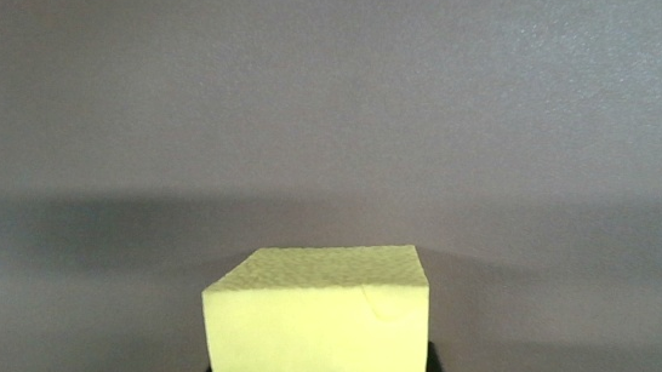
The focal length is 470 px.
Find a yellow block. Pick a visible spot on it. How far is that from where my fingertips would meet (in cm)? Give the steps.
Where the fingertips would meet: at (328, 360), depth ≈ 16.4 cm
Yellow block: at (317, 330), depth ≈ 11.8 cm
Forward = object depth − fingertip depth = 11.8 − 16.4 = -4.6 cm
Right of the fingertips ≈ 0.0 cm
Down from the fingertips ≈ -2.4 cm
Total distance = √(forward² + right² + down²) = √((-4.6)² + 0.0² + (-2.4)²) = 5.2 cm
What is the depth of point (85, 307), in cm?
19.2
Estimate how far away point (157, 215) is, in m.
0.18
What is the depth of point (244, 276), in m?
0.13
